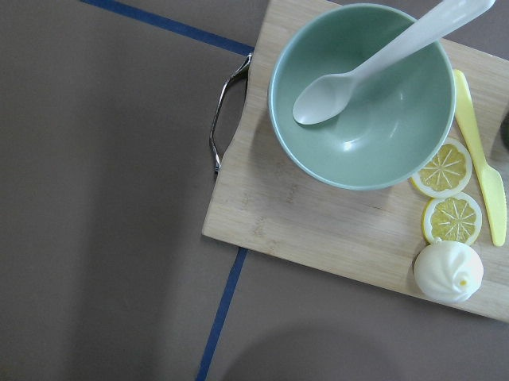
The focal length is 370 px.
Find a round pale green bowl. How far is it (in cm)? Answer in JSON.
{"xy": [393, 127], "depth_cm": 31.2}
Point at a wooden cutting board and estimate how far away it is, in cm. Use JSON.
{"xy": [271, 209], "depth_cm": 34.7}
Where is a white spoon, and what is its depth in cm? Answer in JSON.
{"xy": [326, 97], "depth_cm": 30.6}
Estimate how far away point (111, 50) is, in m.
0.339
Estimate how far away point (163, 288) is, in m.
0.358
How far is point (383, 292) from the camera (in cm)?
36.6
